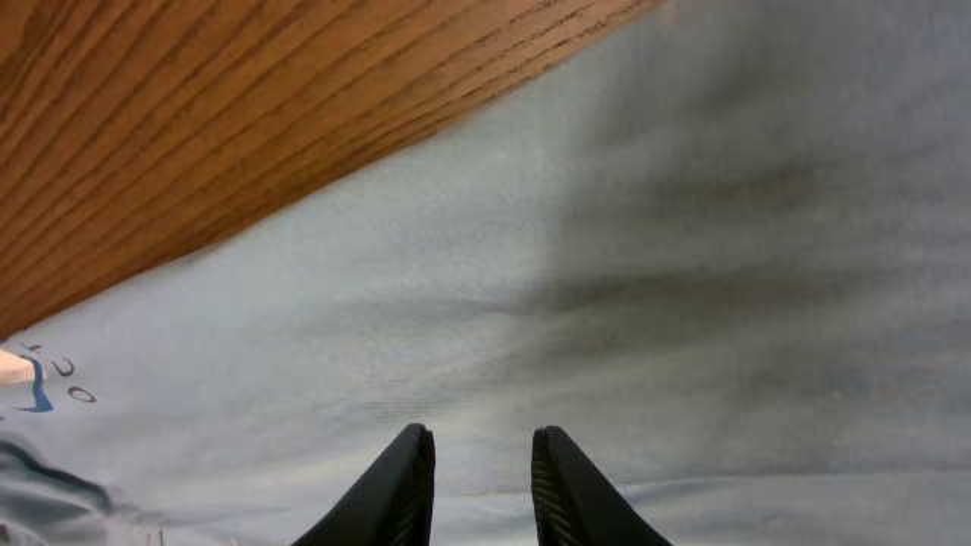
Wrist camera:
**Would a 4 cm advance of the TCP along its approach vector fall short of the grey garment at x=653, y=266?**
yes

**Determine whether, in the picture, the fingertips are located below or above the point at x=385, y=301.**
below

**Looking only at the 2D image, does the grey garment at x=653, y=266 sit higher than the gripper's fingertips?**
yes

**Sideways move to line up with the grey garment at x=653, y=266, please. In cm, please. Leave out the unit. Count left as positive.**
-5.2

